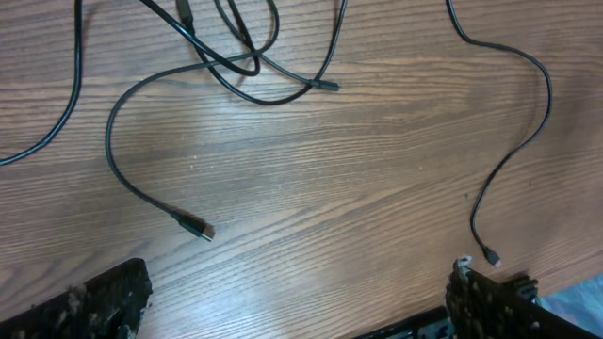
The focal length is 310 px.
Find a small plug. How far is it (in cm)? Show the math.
Pixel: (193, 224)
Endpoints: (177, 216), (214, 235)
Size in the image = sqrt((214 - 177)**2 + (235 - 216)**2) = 42 px
Real size ~ 4.2 cm
Distance = focal length * real size / size in the image = 310 * 4.2 / 42 = 31.0 cm
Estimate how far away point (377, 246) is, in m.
0.412
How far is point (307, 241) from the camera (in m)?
0.377
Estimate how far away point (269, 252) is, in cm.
36.3
